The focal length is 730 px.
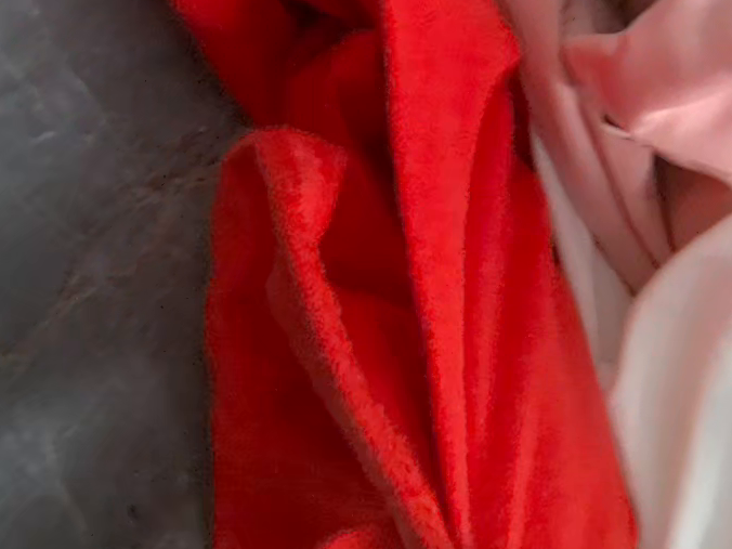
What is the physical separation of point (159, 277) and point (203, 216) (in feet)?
0.048

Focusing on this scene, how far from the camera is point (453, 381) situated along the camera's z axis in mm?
98

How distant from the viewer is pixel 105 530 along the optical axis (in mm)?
107

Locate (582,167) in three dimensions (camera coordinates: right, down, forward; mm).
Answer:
(49, -23, 158)

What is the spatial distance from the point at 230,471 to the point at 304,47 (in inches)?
2.74

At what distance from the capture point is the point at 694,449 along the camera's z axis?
147mm

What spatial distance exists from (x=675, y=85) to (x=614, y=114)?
0.68 inches

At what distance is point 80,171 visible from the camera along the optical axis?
111 millimetres

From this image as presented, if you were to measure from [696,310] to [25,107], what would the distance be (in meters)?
0.128

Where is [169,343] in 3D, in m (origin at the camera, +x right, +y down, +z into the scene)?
(-0.030, 0.009, 0.120)

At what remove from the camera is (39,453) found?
0.101 meters

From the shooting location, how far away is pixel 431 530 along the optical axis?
0.299 feet

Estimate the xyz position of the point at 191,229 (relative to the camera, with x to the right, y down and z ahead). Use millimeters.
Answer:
(-28, -8, 127)

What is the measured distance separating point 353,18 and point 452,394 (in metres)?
0.066

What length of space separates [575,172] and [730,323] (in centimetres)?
4.5

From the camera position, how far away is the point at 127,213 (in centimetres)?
11.7

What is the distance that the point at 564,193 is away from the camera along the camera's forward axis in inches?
6.49

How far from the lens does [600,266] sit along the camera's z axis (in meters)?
0.168
